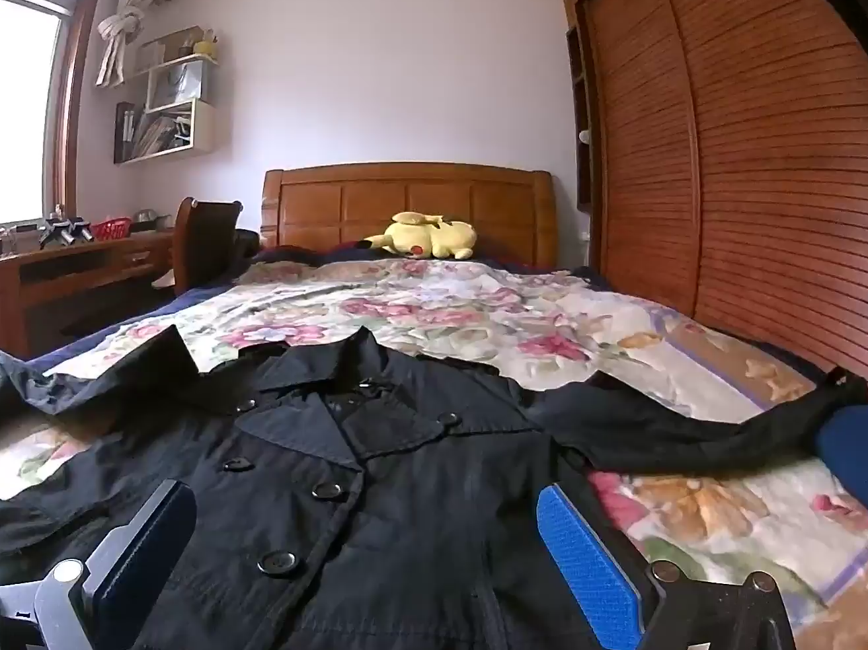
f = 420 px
Moving the yellow plush toy so it sits at the black garment at (422, 640): farther from the camera, or closer to the camera? Closer
Within the camera frame, is the black garment at (422, 640) situated up or down from the headboard at (312, 208)? Down
Toward the black garment at (422, 640): does the headboard at (312, 208) go closer to the camera or farther from the camera? Closer
The black garment at (422, 640) won't move. To reach it, does the yellow plush toy go up or down in the image? Down
